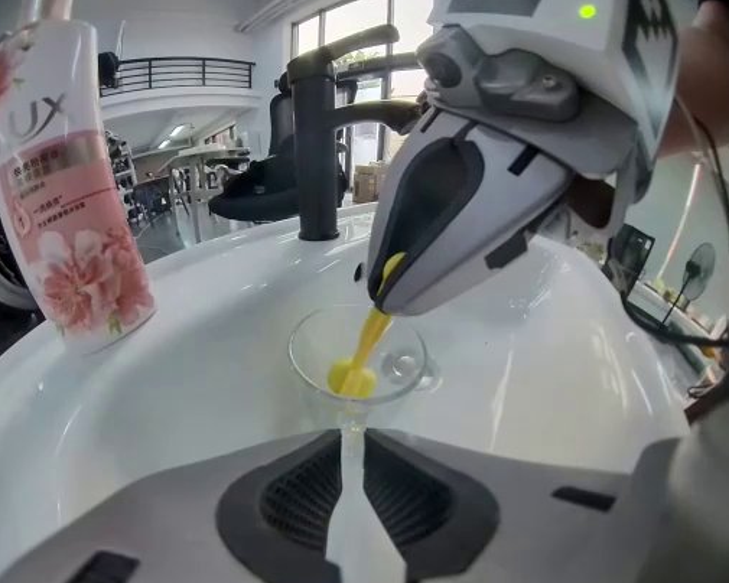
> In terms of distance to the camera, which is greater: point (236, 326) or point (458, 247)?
point (236, 326)
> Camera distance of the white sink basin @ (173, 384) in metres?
0.078 metres
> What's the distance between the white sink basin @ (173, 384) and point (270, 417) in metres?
0.053 metres
